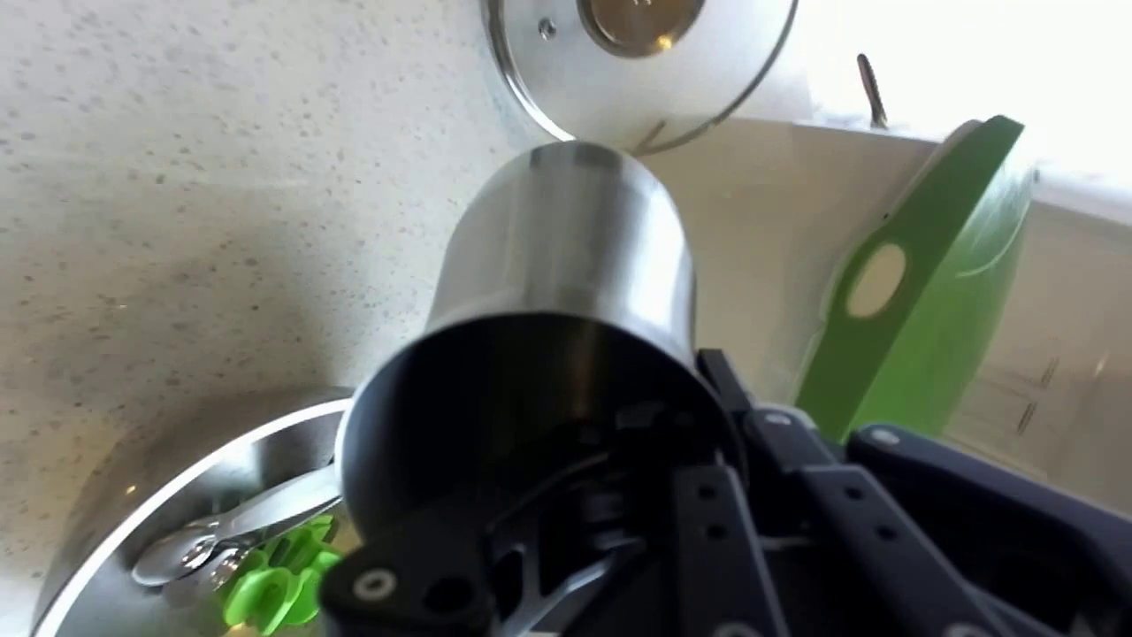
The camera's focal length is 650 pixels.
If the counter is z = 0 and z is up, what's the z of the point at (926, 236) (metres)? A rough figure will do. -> 0.20 m.
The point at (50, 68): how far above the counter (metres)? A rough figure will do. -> 0.00 m.
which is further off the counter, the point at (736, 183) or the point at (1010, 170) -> The point at (1010, 170).
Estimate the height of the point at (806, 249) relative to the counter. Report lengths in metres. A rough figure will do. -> 0.15 m.
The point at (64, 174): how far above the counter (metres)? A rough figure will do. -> 0.00 m.
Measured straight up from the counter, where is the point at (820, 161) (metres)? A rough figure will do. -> 0.12 m.
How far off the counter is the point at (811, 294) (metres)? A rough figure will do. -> 0.17 m.
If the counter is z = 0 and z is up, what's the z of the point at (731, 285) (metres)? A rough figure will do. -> 0.12 m.
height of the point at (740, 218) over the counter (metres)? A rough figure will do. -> 0.10 m.
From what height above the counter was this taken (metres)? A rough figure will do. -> 0.26 m.
